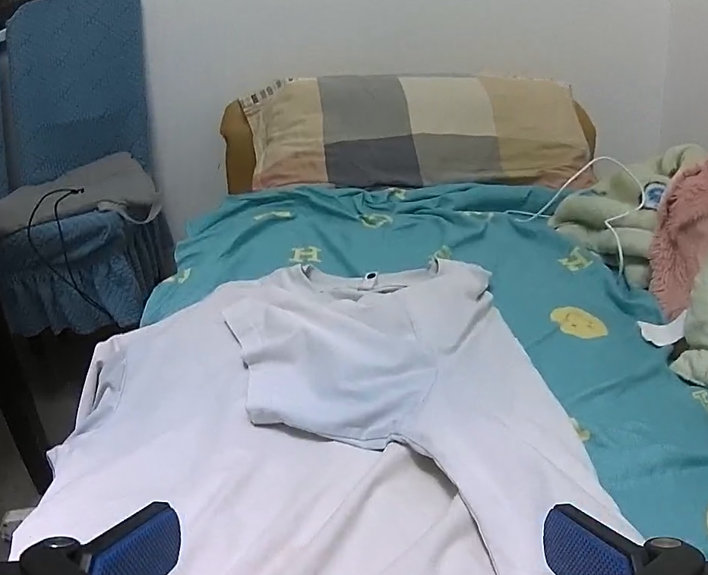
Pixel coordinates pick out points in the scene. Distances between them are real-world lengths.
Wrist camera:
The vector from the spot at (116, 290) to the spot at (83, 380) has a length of 349 mm.
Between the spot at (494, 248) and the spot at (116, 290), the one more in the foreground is the spot at (494, 248).
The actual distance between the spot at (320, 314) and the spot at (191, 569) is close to 267 mm.
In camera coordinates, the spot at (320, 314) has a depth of 502 mm.
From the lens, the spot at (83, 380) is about 1242 mm away.
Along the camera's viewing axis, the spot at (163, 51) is 1264 mm out.
